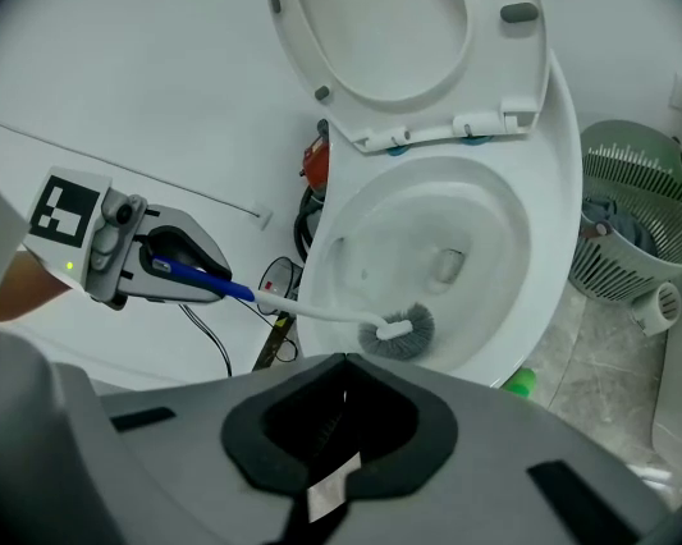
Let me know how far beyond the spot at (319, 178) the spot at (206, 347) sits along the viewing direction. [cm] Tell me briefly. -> 14.9 cm behind.
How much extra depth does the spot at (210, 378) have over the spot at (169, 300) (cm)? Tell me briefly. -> Estimated 63.2 cm.
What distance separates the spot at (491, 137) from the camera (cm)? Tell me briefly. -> It's roughly 19.3 cm from the lens.
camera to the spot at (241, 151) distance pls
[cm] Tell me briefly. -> Close to 63.0 cm.
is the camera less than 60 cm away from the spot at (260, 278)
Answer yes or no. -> No
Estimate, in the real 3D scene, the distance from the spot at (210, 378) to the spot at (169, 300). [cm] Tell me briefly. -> It's about 92.5 cm.
